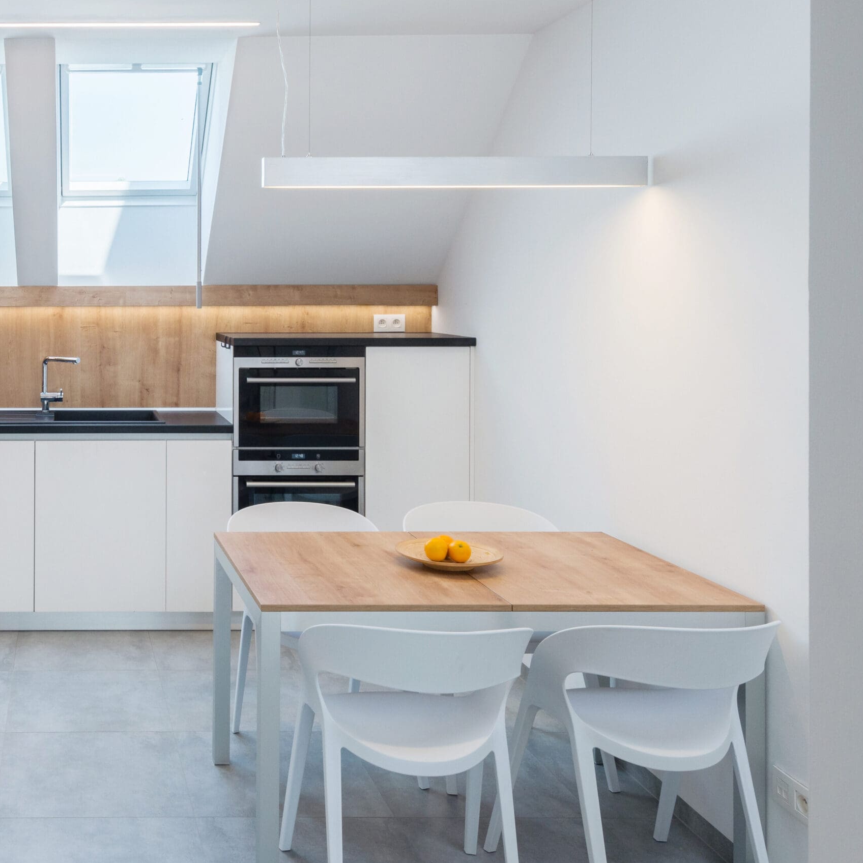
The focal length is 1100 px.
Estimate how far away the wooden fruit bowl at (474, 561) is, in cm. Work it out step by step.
Edge pixels: (396, 550), (501, 559)
Physical size ≈ 31.0 cm
Apparent size = √((501 − 396)² + (559 − 550)²) = 105 px
Distance = focal length × physical size / apparent size = 1100 × 31.0 / 105 = 324.8 cm
